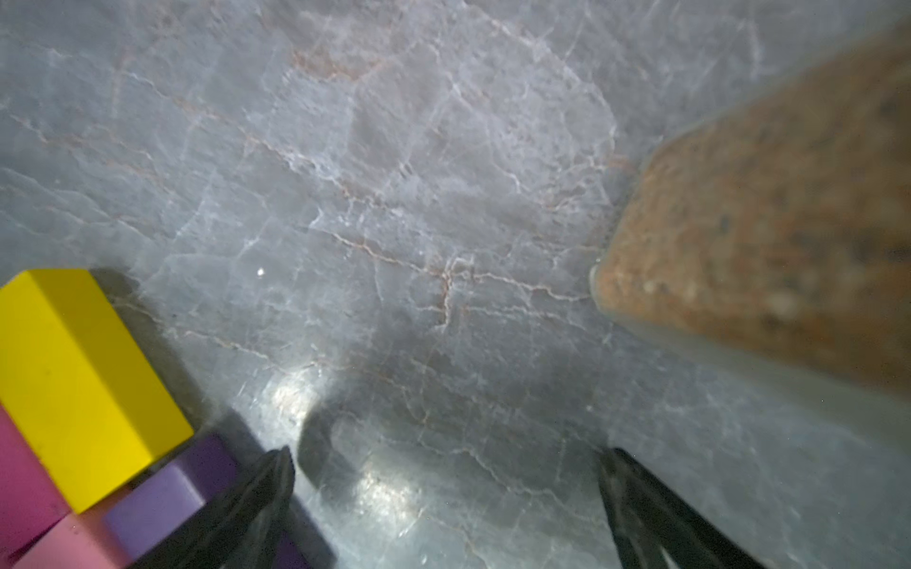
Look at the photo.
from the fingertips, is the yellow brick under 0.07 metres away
no
